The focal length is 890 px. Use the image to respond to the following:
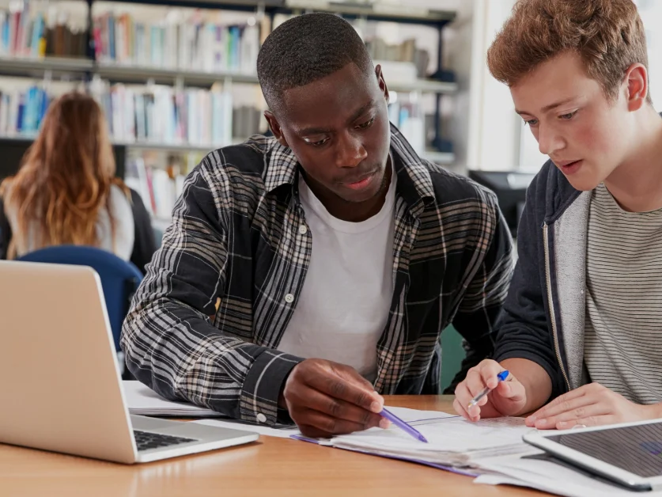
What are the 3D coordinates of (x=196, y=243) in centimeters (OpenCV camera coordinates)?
(-22, -1, 148)

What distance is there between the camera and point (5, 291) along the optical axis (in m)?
0.90

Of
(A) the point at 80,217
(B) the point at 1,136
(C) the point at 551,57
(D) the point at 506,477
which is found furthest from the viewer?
(B) the point at 1,136

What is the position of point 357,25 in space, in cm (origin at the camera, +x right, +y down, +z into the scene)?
(17, -141, 561)

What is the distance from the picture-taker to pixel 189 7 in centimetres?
544

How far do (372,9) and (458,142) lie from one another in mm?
989

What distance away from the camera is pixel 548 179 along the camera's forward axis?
4.94 feet

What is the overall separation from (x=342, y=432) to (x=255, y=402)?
0.50ft

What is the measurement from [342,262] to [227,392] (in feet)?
1.60

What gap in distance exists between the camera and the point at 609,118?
1279 mm

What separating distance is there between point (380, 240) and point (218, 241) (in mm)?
295

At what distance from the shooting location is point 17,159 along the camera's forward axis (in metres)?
4.06

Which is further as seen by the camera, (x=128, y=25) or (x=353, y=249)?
(x=128, y=25)

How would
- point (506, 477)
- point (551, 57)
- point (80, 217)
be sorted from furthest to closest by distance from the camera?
1. point (80, 217)
2. point (551, 57)
3. point (506, 477)

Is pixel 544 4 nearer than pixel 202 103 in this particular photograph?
Yes

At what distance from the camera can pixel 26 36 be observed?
5.16 metres

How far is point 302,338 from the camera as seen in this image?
161cm

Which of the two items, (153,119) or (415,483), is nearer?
(415,483)

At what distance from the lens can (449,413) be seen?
3.96ft

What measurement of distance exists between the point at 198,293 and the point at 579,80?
0.66m

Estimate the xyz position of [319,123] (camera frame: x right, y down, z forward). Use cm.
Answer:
(-2, -20, 140)

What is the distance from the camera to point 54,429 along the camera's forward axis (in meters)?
0.93

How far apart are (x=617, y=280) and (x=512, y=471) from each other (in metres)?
0.66
